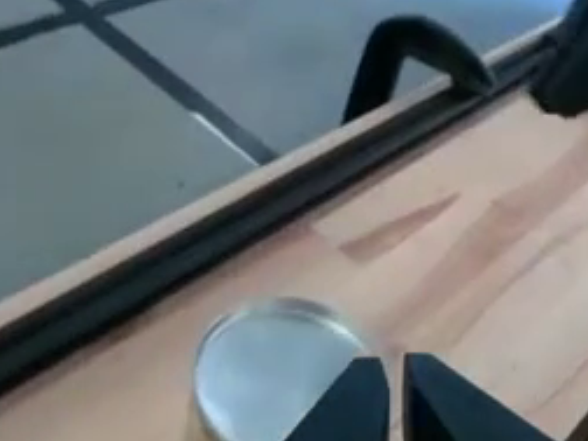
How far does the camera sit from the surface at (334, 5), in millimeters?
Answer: around 2460 millimeters
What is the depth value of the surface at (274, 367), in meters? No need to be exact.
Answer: around 0.25 meters
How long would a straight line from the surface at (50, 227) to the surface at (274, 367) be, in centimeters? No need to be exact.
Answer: around 140 centimeters
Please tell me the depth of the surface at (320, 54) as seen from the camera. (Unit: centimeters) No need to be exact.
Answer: around 224 centimeters
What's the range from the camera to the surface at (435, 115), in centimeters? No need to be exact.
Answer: around 53 centimeters
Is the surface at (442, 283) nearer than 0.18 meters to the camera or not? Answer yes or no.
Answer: no
